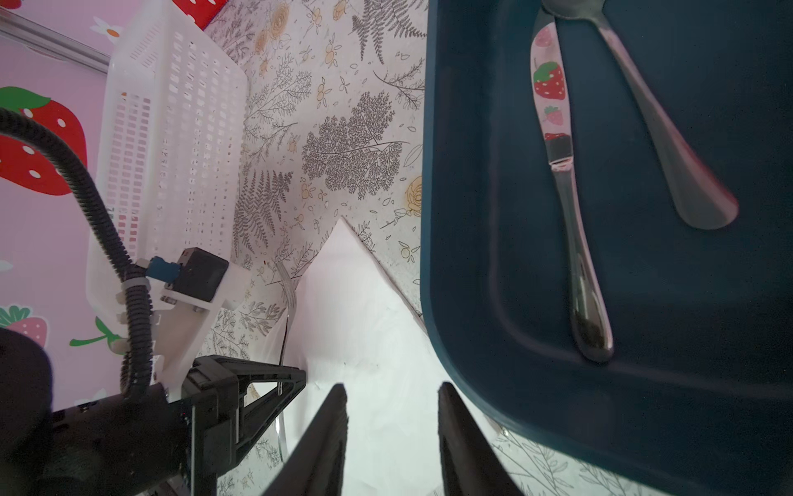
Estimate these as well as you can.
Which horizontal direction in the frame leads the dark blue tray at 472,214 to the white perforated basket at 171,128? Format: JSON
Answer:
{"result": "left"}
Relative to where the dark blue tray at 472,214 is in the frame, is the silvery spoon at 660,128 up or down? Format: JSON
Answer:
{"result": "up"}
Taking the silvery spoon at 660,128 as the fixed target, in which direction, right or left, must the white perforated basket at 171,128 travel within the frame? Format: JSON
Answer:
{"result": "right"}
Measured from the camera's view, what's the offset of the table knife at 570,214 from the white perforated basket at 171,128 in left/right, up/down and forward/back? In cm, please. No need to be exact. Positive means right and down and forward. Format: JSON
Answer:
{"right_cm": 32, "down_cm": 10, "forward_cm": -14}
